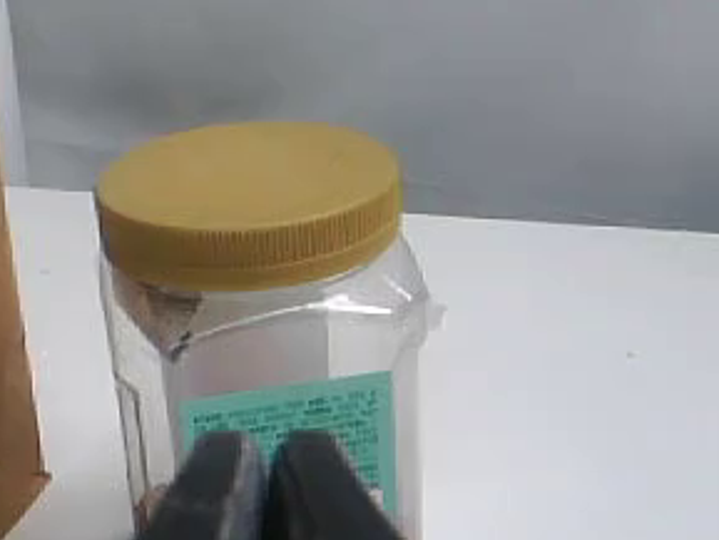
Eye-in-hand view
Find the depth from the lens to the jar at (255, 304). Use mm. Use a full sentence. Relative to the camera, the jar at (255, 304) sits at a depth of 342 mm.
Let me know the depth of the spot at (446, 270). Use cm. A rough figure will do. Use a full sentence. The camera sees the spot at (446, 270) at a depth of 68 cm.
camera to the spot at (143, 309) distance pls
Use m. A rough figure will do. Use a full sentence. The distance between the lens and the spot at (143, 309) is 0.35 m.
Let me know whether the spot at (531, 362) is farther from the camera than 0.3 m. Yes
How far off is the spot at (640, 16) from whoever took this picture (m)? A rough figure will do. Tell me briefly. The spot at (640, 16) sits 0.78 m from the camera.
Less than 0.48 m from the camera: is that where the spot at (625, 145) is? No
